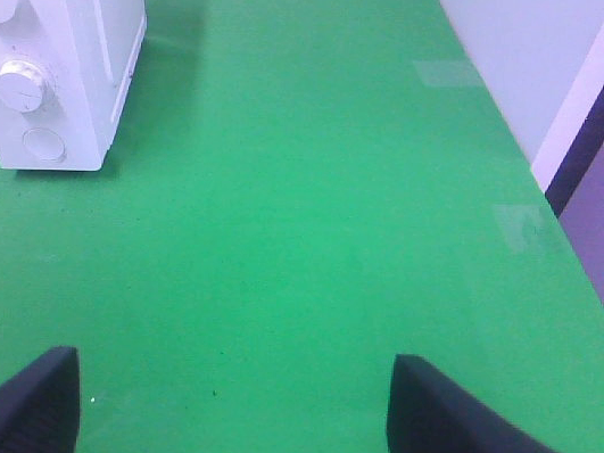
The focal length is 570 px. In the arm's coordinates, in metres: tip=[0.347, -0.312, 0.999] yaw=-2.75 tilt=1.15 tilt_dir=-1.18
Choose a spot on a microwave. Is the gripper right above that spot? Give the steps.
Microwave: pixel (21, 72)
Spot straight below the gripper: below the image
Error right in the image ≈ -0.159 m
Error up in the image ≈ 0.337 m
Image right, in the arm's axes = (cos(yaw), sin(yaw)) = (cos(-2.75), sin(-2.75)) = (-0.924, -0.382)
Image up, in the arm's axes = (-sin(yaw), cos(yaw)) = (0.382, -0.924)
Move = error right × image right + error up × image up = -0.159 × (-0.924, -0.382) + 0.337 × (0.382, -0.924) = (0.276, -0.251) m
New position = tip + move = (0.347, -0.312) + (0.276, -0.251) = (0.623, -0.563) m
Length of the move = √(0.276² + (-0.251)²) = 0.373 m
Lined up (within 0.02 m)? 0.373 ≥ 0.02, so no
